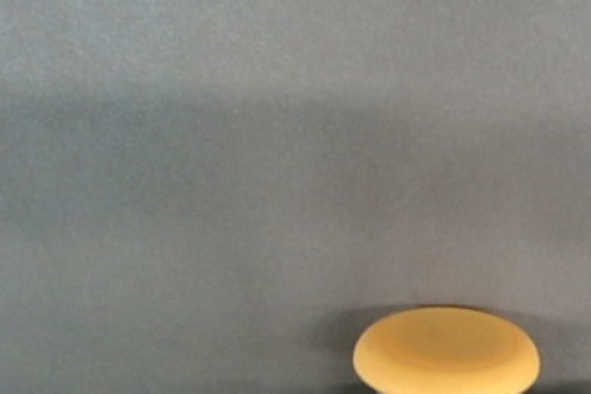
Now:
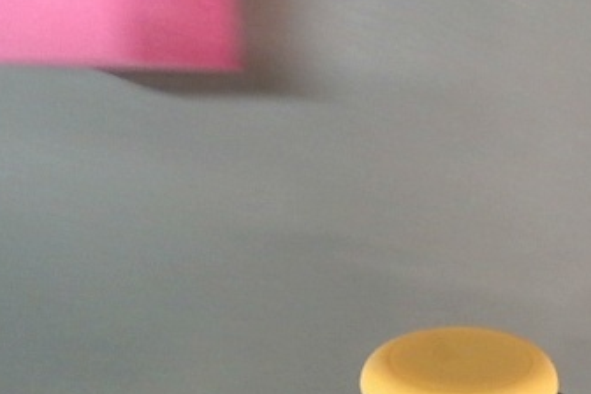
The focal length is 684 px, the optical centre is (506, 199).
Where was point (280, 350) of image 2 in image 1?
out of view
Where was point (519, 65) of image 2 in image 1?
out of view
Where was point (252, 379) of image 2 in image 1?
out of view
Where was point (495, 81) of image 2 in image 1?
out of view
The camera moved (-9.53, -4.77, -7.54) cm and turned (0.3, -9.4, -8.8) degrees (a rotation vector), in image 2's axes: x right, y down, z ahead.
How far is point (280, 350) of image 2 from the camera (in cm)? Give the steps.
Match in image 1: out of view, so can't triangulate
Depth ~ 26.3 cm
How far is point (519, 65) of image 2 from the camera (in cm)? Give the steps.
Match in image 1: out of view, so can't triangulate
Depth ~ 23.2 cm
